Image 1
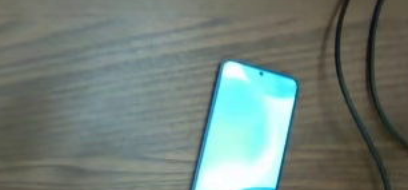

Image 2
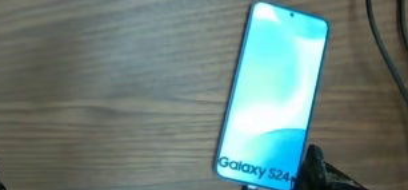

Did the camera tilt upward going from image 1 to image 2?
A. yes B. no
B
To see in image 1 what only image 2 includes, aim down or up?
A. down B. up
A
